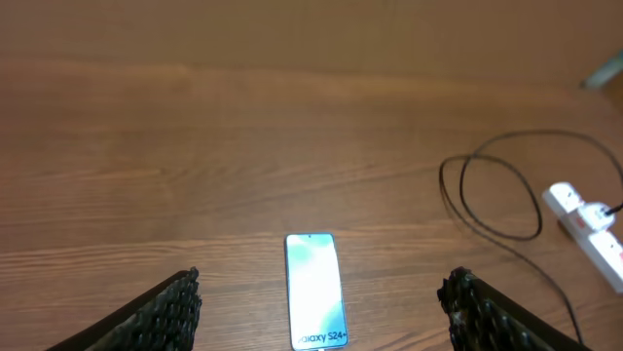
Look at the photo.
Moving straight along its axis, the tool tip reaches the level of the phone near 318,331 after 21 centimetres.
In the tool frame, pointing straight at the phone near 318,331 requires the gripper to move down.
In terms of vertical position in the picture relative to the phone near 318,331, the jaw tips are further up.
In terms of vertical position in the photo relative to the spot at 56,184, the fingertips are further down.
